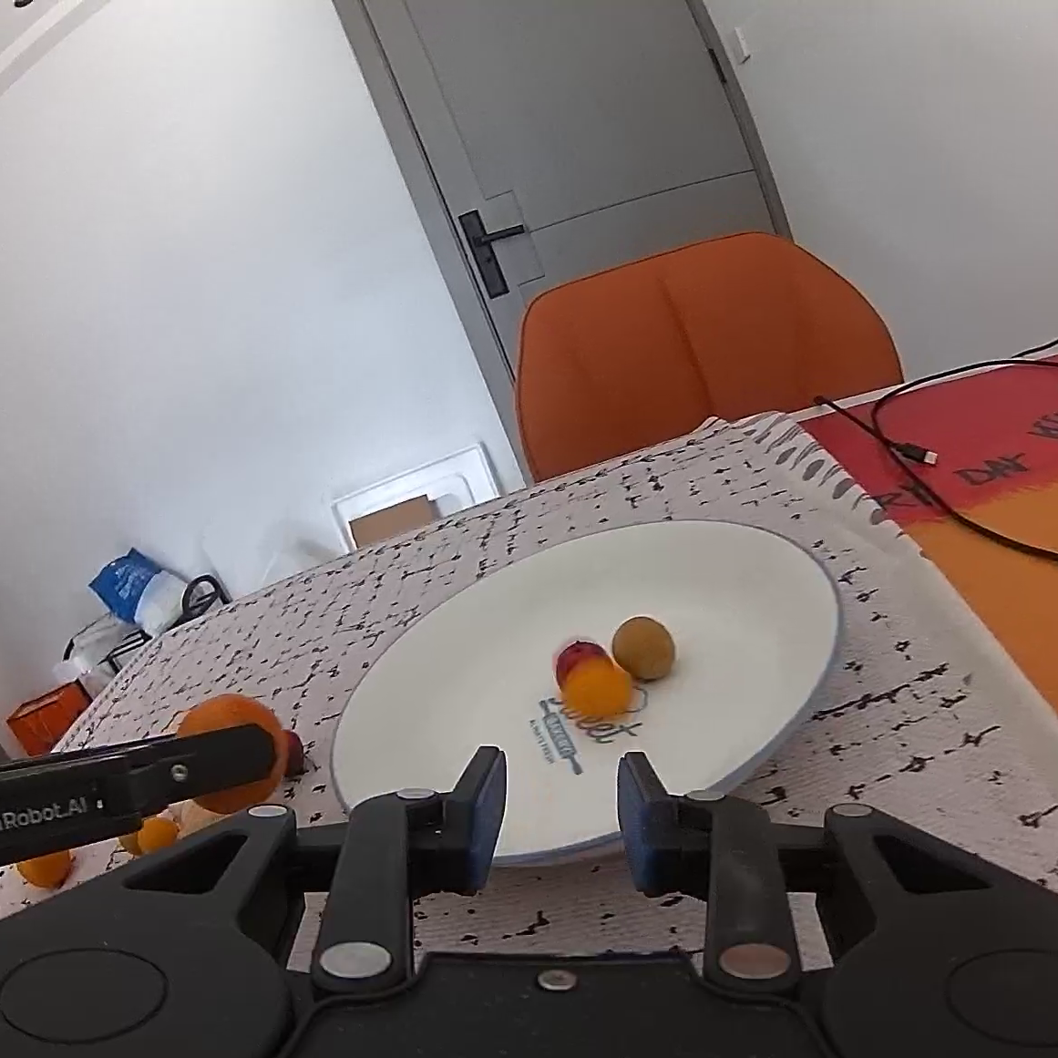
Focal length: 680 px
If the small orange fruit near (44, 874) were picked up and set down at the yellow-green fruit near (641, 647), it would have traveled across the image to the right.
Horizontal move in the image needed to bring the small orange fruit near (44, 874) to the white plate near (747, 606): right.
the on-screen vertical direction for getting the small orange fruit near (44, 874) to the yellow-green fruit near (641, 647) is up
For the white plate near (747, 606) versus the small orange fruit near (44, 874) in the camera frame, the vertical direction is up.
